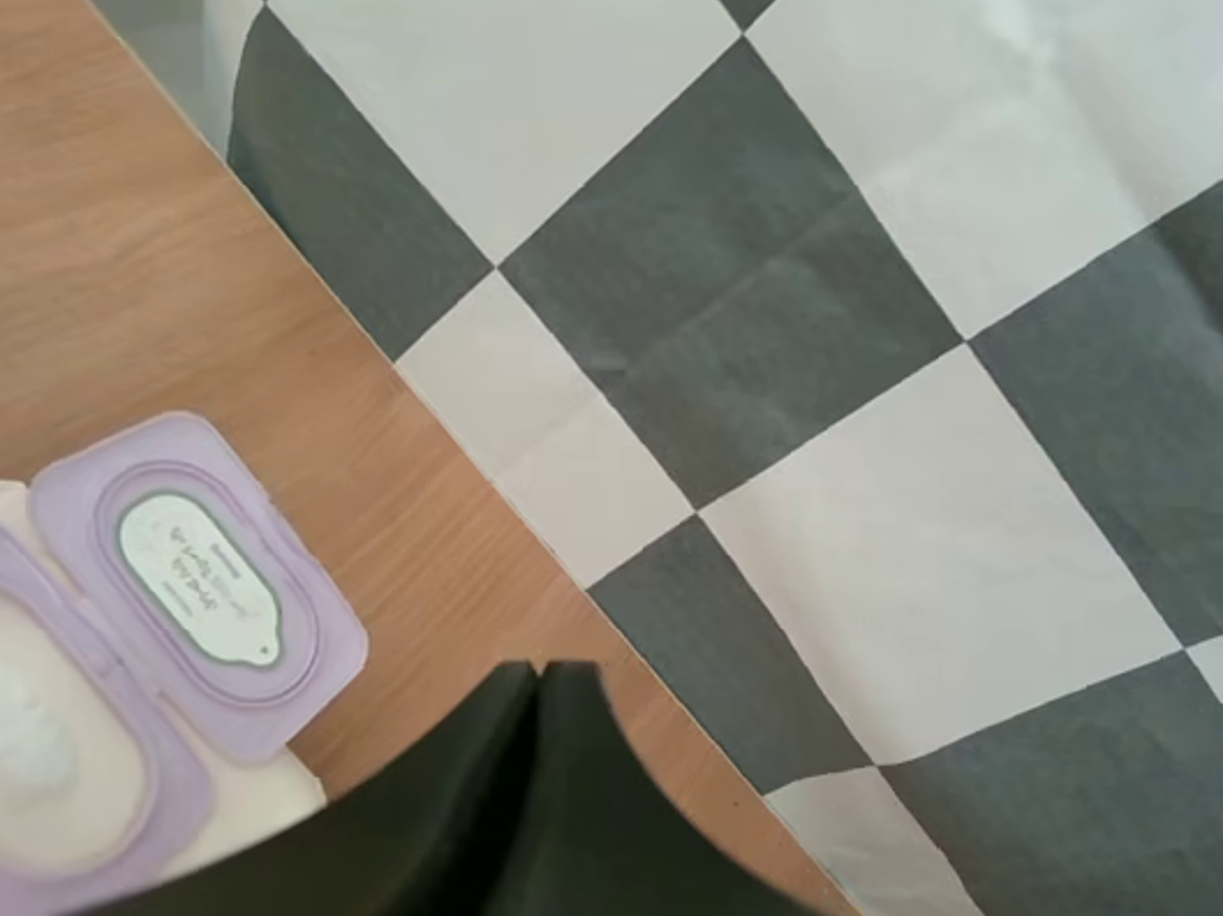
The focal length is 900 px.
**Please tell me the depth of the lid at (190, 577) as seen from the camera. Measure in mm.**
The lid at (190, 577) sits about 287 mm away.

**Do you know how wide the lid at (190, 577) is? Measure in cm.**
I'd put it at 6.7 cm.

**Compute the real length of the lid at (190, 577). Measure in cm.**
I'd put the lid at (190, 577) at 10.9 cm.

